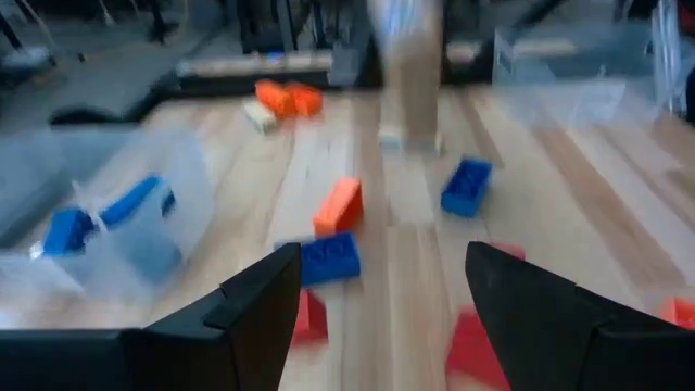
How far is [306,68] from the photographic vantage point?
604 millimetres

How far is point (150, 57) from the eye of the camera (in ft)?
11.01

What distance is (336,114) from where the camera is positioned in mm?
500

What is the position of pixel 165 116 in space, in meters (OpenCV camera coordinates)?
(-0.282, -0.126, 0.534)

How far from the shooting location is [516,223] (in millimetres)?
316

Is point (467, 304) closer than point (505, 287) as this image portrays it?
No

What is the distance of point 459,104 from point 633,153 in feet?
0.69

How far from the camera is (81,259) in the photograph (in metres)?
0.25

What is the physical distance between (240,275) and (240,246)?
251mm

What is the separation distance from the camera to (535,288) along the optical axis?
0.07 metres

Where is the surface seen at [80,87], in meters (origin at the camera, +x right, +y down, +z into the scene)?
(-2.226, -0.922, 2.871)

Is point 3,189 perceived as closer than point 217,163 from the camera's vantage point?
Yes

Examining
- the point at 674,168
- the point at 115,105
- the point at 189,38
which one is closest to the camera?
the point at 674,168

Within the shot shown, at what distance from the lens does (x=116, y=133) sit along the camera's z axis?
335 millimetres

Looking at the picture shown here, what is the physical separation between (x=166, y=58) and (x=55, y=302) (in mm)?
3643

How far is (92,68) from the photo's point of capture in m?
3.21

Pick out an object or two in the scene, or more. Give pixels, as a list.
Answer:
- wood block [412,76]

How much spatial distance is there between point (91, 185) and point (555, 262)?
0.48m
